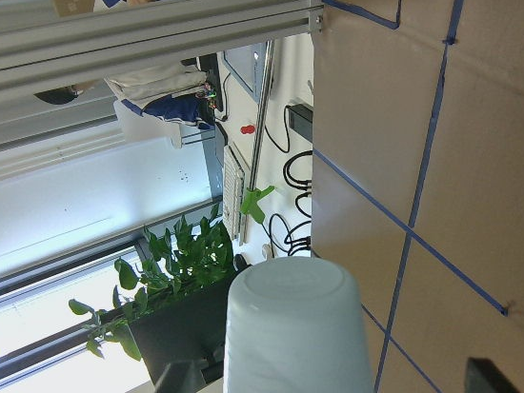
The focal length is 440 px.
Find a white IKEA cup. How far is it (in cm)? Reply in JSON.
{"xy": [299, 383], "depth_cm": 18.0}
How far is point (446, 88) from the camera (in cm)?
45.6
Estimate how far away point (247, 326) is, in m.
0.185
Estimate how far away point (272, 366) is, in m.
0.181
